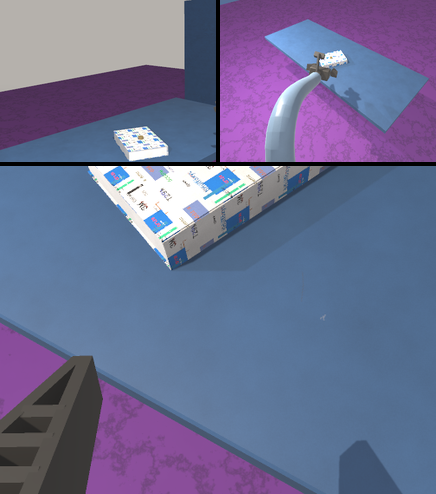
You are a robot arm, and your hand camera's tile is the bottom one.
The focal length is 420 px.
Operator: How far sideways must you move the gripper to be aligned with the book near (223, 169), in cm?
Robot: Left 0.9 centimeters.
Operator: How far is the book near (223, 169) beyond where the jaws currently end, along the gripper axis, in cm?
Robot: ~22.6 centimeters.
